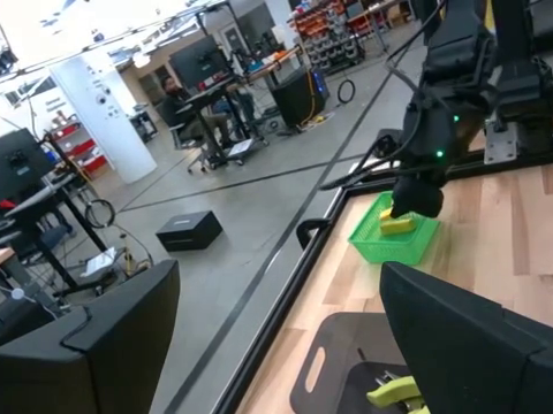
Where along the depth axis is point (239,152), counting from the camera? Use m.
Point (239,152) lies at roughly 4.34 m from the camera.

What's the 3D distance point (400,22) to point (104,109)? Use m.
As the crow flies, point (400,22) to point (104,109) is 3.77 m.

Which is closer to where the photo was taken from, point (32,320) or point (240,153)?
The nearer to the camera, of point (32,320) and point (240,153), is point (32,320).

Tell me how far into the scene point (364,131) sits, measured from the camera. Use m.
Seen from the camera, point (364,131) lies at a depth of 3.36 m.

Estimate the distance from the camera to point (104,109). Use m.
Along the camera's viewing axis, point (104,109) is 4.40 m out.

What is the distance between the camera and point (422,150)? Use m.
The camera sees point (422,150) at a depth of 0.46 m.

How far from the camera would you say point (400,22) is? Use m.
Along the camera's viewing axis, point (400,22) is 4.70 m out.

Tell me how far it is between point (239,152) and point (32,320). Use m.
The segment joining point (239,152) and point (32,320) has a length of 2.80 m.

